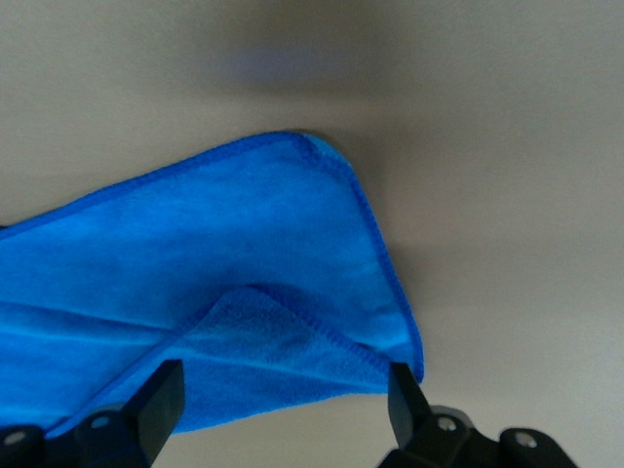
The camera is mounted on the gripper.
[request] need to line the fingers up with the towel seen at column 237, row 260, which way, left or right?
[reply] Left
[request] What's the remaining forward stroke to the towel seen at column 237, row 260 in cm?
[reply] Approximately 2.0 centimetres
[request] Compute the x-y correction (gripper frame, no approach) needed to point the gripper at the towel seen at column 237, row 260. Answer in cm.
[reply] Left by 2.5 centimetres, up by 4.6 centimetres
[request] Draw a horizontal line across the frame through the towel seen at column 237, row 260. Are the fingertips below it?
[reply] Yes
